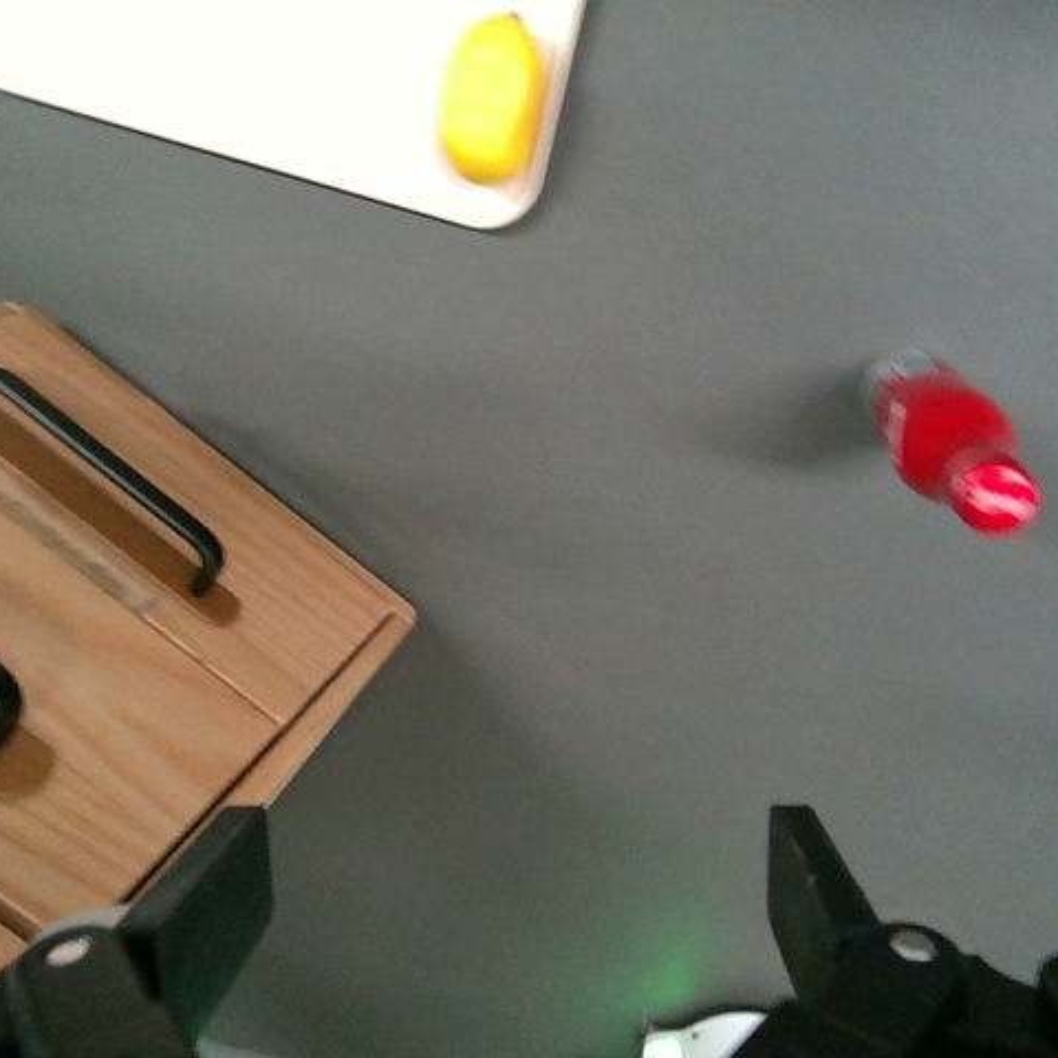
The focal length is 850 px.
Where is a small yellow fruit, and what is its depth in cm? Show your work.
Position in the image: (497, 78)
Edges: (446, 89), (542, 106)
Apparent span = √((542 - 446)² + (106 - 89)²) = 97 px
True span ≈ 5.0 cm
Distance = focal length · true span / apparent span = 850 · 5.0 / 97 = 43.8 cm
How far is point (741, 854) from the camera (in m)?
0.623
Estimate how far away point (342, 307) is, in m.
0.529
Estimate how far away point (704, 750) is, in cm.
59.7
